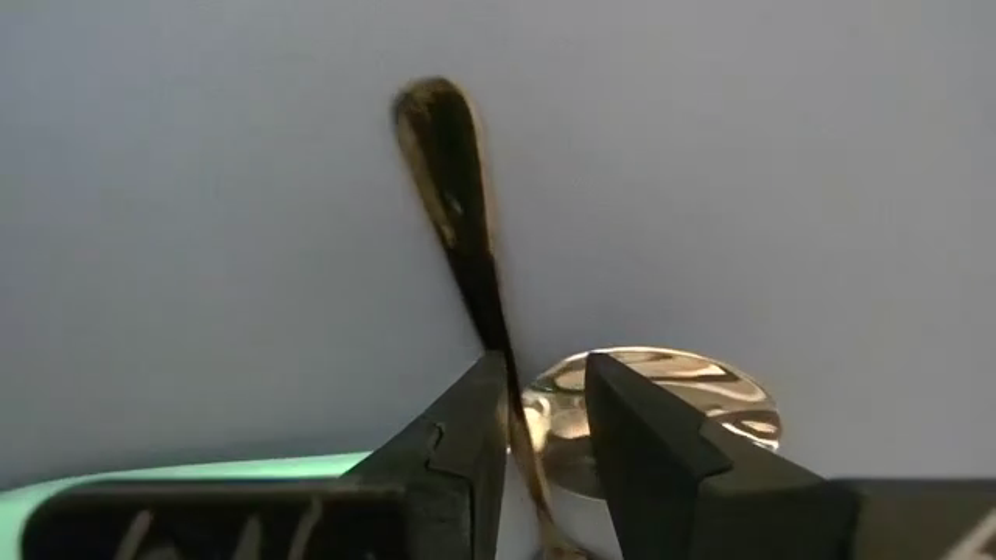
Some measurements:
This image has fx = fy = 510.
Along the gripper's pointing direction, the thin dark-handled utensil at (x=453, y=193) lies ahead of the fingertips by 0.6 inches.
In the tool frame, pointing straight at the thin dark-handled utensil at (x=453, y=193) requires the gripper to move up.
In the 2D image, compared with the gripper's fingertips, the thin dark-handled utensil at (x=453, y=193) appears higher.
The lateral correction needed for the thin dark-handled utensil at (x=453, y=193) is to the left.
